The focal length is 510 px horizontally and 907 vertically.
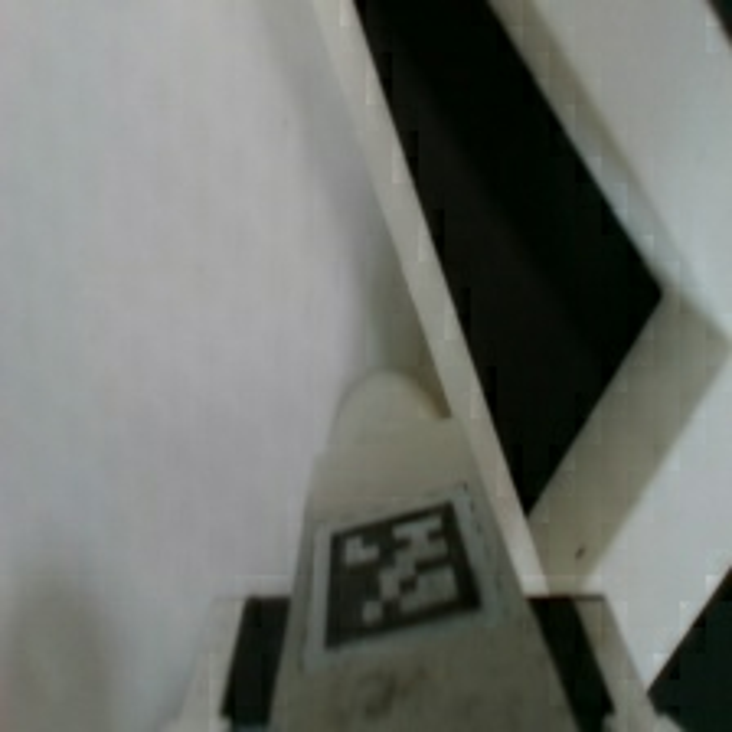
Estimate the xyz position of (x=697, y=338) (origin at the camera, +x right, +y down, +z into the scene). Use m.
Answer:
(0.068, -0.003, 0.107)

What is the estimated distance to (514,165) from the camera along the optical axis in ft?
0.389

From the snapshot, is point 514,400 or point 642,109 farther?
point 514,400

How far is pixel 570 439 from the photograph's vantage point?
0.415 feet

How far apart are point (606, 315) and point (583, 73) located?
0.039 m

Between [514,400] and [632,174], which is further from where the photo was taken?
[514,400]

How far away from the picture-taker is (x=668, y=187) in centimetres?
9.6

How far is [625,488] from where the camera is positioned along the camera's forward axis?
0.361ft

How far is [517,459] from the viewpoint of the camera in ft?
0.420

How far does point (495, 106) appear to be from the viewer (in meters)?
0.117

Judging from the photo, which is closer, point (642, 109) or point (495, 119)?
point (642, 109)

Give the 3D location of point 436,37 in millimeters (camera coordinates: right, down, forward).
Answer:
(15, -41, 116)

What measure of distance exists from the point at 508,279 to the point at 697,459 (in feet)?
0.144

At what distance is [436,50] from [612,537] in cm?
7.1

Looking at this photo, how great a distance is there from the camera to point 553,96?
0.110m

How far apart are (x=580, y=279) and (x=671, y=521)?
3.5 cm

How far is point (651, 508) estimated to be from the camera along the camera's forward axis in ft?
0.350
